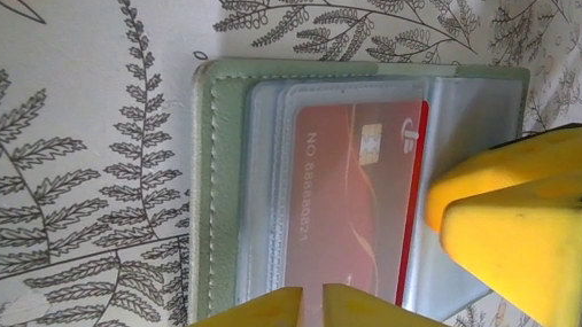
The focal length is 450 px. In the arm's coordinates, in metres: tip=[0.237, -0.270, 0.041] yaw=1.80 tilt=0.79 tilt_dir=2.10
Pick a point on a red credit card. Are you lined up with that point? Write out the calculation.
Red credit card: at (356, 163)
Where the gripper would land if lowered vertically: (268, 280)
Error right in the image: about 0.028 m
Error up in the image: about 0.023 m
Image right, in the arm's axes = (cos(yaw), sin(yaw)) = (cos(1.80), sin(1.80)) = (-0.227, 0.974)
Image up, in the arm's axes = (-sin(yaw), cos(yaw)) = (-0.974, -0.227)
Move = error right * image right + error up * image up = 0.028 * (-0.227, 0.974) + 0.023 * (-0.974, -0.227) = (-0.029, 0.022) m
Target = tip + move = (0.237, -0.270) + (-0.029, 0.022) = (0.208, -0.248) m
Length of the move = sqrt((-0.029)^2 + 0.022^2) = 0.036 m
Lined up (within 0.02 m)? 0.036 >= 0.02, so no
